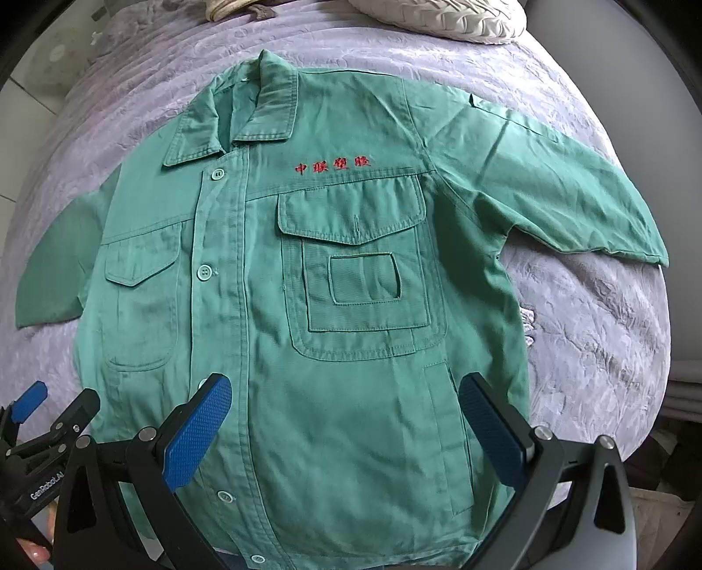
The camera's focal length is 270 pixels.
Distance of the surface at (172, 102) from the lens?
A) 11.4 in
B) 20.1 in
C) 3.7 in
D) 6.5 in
A)

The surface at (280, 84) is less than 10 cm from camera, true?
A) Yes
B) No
B)

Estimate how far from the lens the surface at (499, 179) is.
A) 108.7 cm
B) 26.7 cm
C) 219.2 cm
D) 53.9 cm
B)

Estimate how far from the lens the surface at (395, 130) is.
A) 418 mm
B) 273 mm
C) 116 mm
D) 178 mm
B)

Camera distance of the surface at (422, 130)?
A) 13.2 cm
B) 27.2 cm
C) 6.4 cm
B)

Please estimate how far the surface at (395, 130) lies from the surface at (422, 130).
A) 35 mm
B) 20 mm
A)

